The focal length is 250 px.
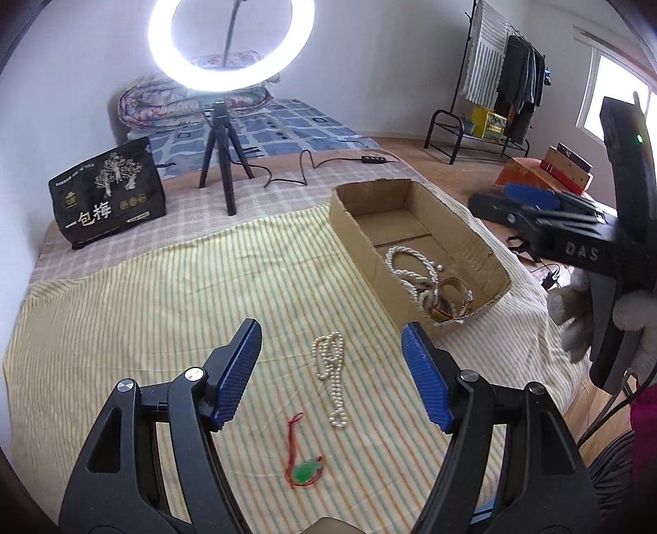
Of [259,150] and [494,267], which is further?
[259,150]

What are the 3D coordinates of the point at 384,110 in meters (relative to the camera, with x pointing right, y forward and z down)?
(0.433, 1.721, -1.178)

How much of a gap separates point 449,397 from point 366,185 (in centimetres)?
37.0

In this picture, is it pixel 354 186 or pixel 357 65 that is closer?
pixel 354 186

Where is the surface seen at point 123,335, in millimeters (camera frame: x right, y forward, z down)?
(-248, 220, 92)

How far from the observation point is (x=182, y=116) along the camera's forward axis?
83.1cm

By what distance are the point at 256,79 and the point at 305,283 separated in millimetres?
333

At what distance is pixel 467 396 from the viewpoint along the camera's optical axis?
0.064m

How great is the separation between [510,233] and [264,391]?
1.373 m

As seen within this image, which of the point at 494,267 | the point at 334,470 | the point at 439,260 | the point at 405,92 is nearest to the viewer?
the point at 334,470

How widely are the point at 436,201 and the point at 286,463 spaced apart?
41.7 cm

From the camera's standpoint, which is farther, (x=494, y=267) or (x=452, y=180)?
(x=452, y=180)

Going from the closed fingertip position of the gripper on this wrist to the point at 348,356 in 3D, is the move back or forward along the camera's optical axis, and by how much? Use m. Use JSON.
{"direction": "forward", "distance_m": 0.122}

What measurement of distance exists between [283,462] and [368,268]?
239mm

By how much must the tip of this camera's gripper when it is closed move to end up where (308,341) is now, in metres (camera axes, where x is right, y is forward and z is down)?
(-0.021, 0.129, 0.053)

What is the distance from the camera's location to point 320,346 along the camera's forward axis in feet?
0.842

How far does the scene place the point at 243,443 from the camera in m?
0.176

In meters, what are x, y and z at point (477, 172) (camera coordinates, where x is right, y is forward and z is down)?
(1.175, 1.672, -0.689)

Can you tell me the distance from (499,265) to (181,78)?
54.7 cm

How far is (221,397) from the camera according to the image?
66 millimetres

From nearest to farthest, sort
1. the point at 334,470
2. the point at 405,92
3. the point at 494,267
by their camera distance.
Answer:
the point at 334,470 → the point at 494,267 → the point at 405,92

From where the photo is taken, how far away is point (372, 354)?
0.256m

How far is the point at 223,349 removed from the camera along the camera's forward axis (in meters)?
0.087

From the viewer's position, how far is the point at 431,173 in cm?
146.7

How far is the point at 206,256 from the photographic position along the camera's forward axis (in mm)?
330

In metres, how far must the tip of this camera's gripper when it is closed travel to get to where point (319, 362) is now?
0.134

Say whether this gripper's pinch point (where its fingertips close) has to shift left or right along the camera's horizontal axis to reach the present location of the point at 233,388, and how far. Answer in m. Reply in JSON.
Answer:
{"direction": "left", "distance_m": 0.033}
